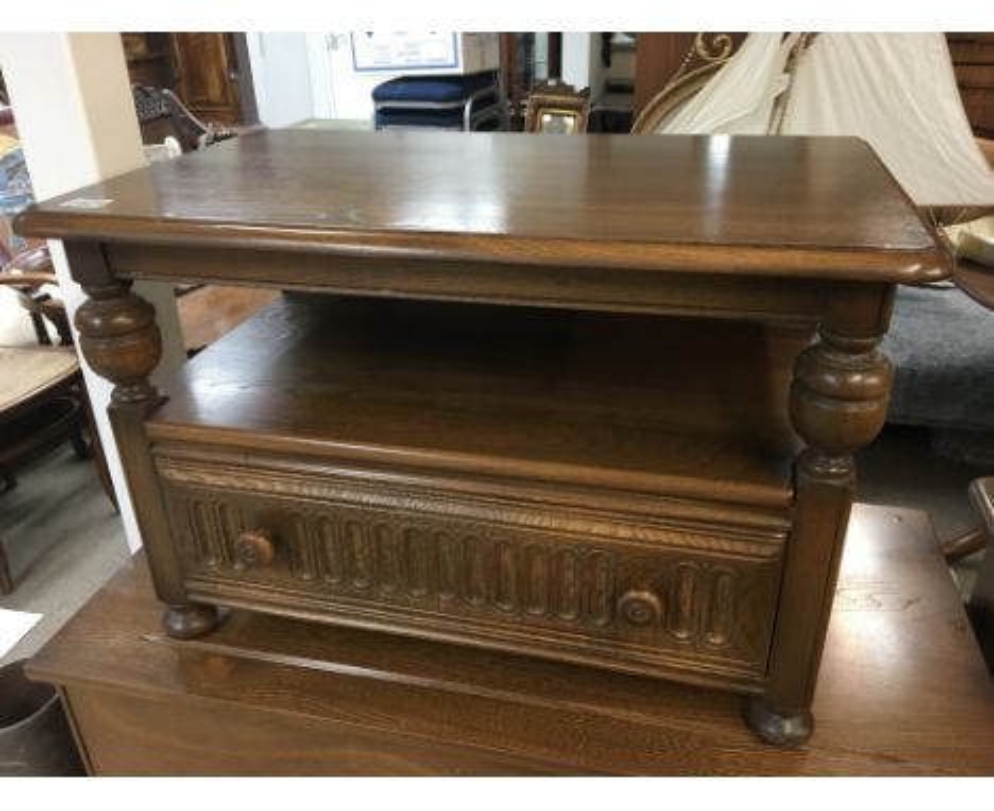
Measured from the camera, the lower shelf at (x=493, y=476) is 108.8 centimeters away.
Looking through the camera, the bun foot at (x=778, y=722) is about 113.7 centimeters away.
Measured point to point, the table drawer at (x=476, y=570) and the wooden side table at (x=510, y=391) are 18.9 centimeters apart.
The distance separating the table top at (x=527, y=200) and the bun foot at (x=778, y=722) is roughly 56.2 centimeters.
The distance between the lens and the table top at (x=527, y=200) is 105.6 centimeters.
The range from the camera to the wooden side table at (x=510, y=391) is 119.8 centimeters.
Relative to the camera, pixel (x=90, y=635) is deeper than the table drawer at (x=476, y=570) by 20.6 centimeters.
